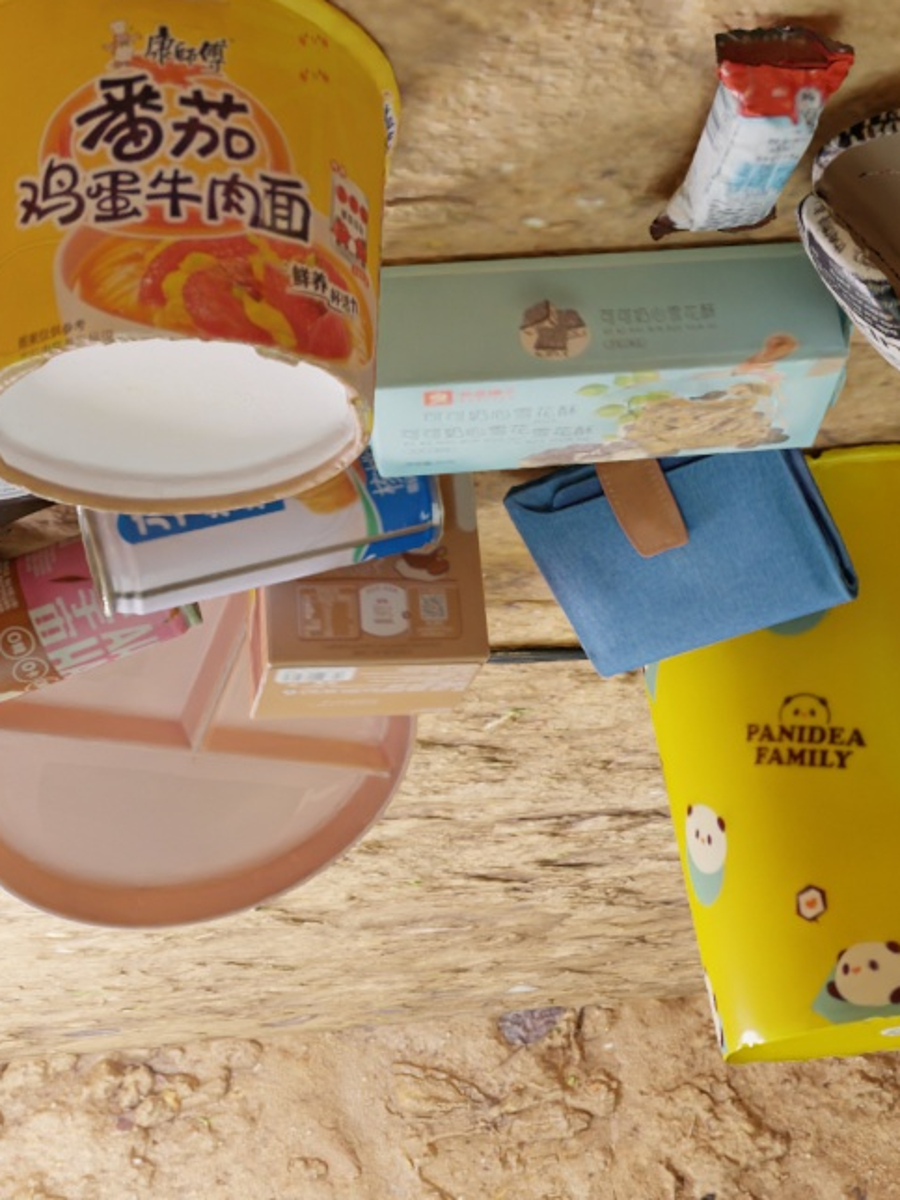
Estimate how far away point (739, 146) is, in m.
0.523
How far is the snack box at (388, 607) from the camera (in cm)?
75.1
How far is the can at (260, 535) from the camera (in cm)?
68.0
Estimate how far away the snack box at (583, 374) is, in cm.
62.6
